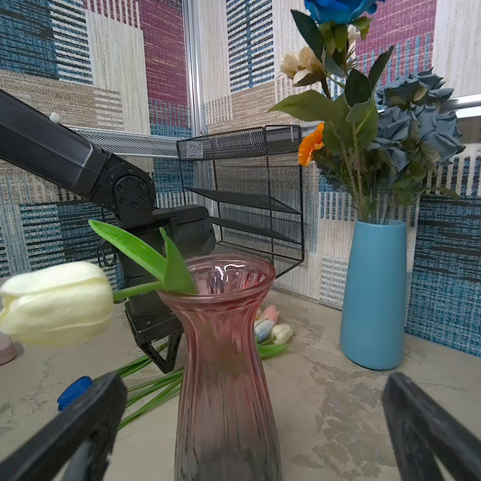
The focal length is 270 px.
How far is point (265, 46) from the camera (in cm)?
66.8
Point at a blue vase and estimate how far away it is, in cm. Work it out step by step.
Position in the image: (374, 294)
Opposite edges: (370, 368), (378, 224)
Span in pixels = sqrt((378 - 370)^2 + (368 - 224)^2) = 144 px
Physical span ≈ 21.1 cm
Distance = focal length * physical span / span in pixels = 270 * 21.1 / 144 = 39.6 cm
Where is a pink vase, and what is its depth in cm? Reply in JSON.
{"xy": [227, 445], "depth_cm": 21.5}
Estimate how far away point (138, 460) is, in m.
0.303
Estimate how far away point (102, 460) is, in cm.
8.3
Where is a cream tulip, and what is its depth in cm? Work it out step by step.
Position in the image: (59, 299)
Opposite edges: (48, 268), (58, 345)
Span in pixels = sqrt((58 - 48)^2 + (345 - 268)^2) = 78 px
Physical span ≈ 3.3 cm
Distance = focal length * physical span / span in pixels = 270 * 3.3 / 78 = 11.4 cm
